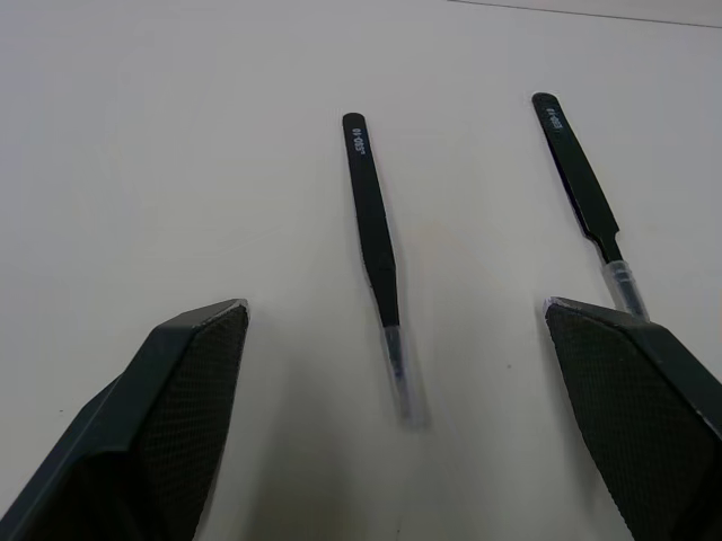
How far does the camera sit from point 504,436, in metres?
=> 0.092 meters
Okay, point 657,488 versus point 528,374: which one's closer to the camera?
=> point 657,488
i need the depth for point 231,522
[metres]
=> 0.082 meters
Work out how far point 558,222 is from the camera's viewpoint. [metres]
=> 0.123 meters
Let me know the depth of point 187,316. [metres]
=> 0.083 meters
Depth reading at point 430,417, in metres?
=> 0.094 meters
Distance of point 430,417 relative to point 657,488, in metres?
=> 0.041 meters
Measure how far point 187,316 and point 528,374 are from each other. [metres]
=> 0.073 meters
